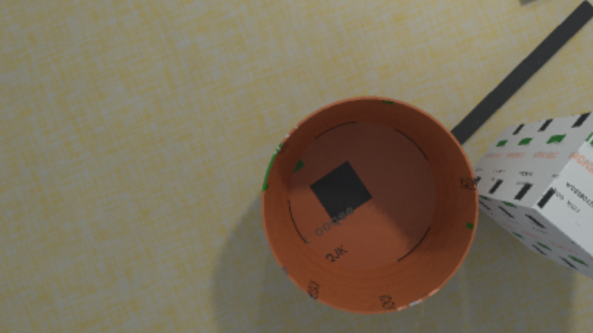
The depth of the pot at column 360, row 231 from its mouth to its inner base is 10.0 cm.
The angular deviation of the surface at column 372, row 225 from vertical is 90°.
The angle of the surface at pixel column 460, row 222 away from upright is 3°.
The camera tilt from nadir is 4°.
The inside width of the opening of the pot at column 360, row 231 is 15.5 cm.
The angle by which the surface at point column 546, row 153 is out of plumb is 0°.
